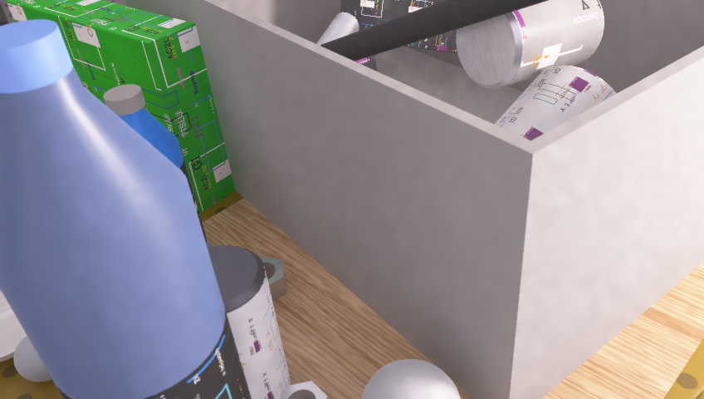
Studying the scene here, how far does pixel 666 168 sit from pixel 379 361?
0.25 m

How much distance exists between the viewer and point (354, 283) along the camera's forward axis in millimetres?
531

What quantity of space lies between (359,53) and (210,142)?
18.9 cm

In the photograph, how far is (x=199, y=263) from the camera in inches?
11.02

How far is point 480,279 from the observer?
1.231 feet

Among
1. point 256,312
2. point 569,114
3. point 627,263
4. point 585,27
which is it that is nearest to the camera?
point 256,312

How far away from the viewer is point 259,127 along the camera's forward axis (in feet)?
1.83

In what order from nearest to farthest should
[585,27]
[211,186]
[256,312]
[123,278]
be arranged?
1. [123,278]
2. [256,312]
3. [585,27]
4. [211,186]

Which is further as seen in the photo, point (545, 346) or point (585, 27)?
point (585, 27)

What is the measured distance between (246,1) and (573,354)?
0.61m

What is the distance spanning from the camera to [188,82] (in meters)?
0.59

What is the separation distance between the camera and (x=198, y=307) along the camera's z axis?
0.923 ft

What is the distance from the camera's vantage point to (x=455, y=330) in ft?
1.39

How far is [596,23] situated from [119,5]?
1.540ft

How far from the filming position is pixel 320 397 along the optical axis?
0.44 metres

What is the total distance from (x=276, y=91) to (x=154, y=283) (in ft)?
0.90

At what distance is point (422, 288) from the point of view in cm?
43.7

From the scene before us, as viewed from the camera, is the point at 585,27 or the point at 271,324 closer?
the point at 271,324

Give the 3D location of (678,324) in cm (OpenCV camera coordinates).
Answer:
(25.5, 9.8, 48.2)

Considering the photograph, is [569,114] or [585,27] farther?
[585,27]

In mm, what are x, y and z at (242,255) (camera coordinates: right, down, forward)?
(-72, 37, 406)

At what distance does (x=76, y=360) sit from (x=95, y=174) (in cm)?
8.4

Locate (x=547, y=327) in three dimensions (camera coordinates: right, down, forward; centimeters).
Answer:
(12.4, 8.2, 39.3)
